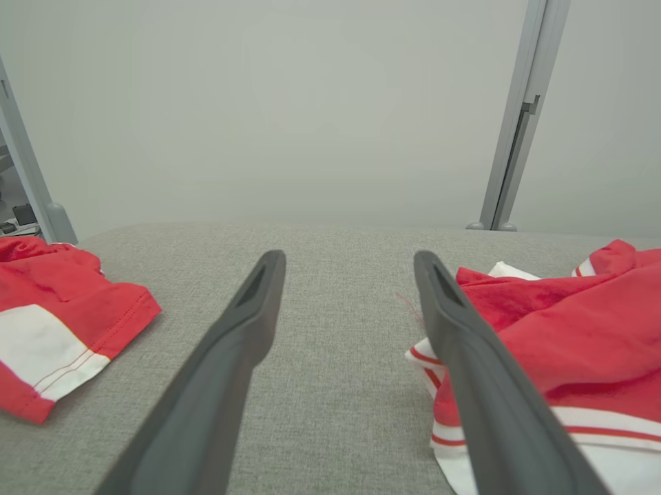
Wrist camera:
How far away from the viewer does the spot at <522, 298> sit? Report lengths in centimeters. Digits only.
23.1
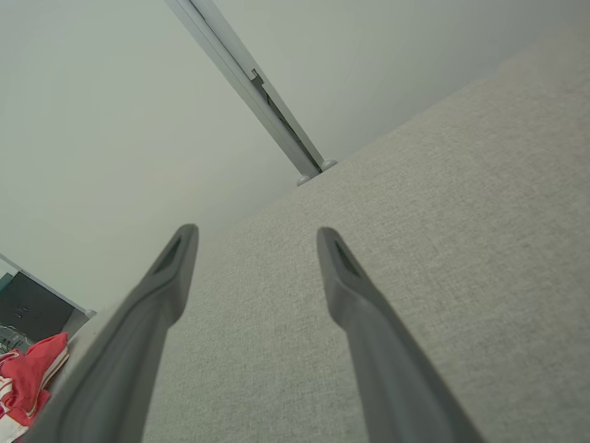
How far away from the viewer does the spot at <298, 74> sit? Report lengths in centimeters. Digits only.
59.0
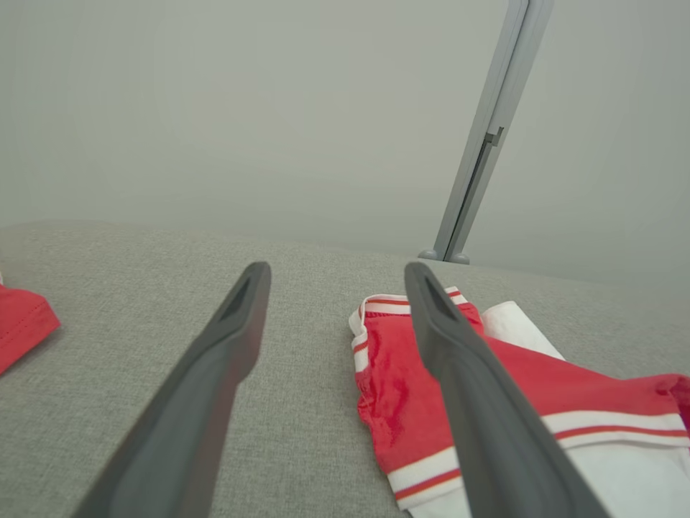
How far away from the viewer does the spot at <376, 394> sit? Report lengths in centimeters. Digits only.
20.9
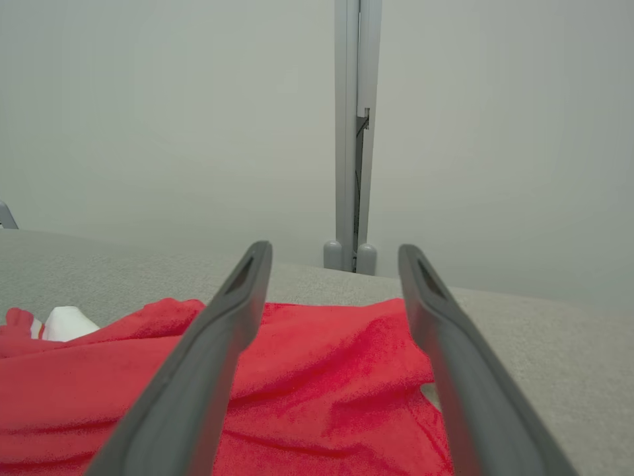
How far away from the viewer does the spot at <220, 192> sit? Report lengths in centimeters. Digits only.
67.2
